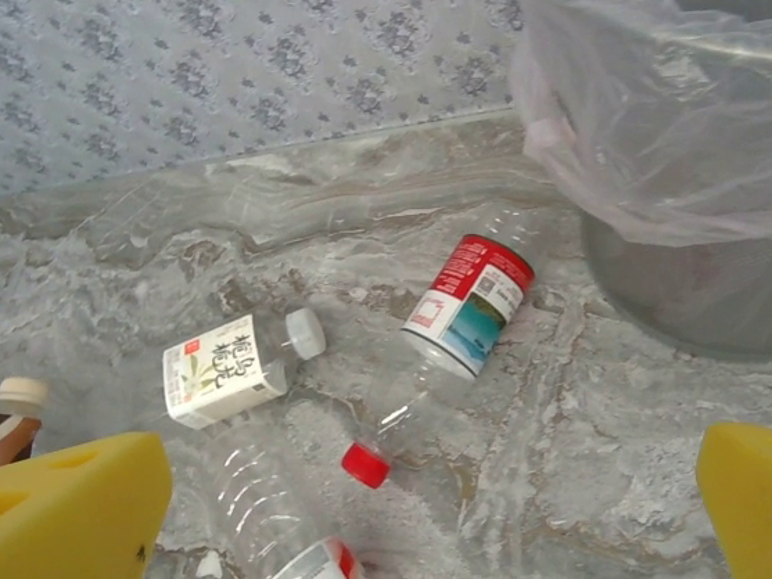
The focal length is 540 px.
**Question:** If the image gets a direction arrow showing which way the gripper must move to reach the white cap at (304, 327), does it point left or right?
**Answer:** left

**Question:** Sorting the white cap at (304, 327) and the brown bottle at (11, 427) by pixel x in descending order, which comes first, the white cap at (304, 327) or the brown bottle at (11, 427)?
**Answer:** the white cap

